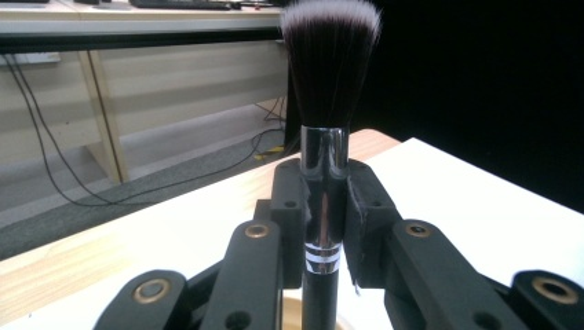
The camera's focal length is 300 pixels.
- What's farther from the viewpoint: the surface at column 216, row 95 or the silver ferrule at column 324, row 186?
- the surface at column 216, row 95
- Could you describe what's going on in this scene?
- A robot gripper is holding a makeup-style brush upright, with its dark, pale-tipped bristles pointing up. Behind it is a table with a light wood edge and a white surface. Further back are desks with loose cables hanging down to a grey floor, and a dark area fills the right side.
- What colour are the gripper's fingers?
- Dark grey or black.
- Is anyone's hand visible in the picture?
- No, there are no human hands in view.
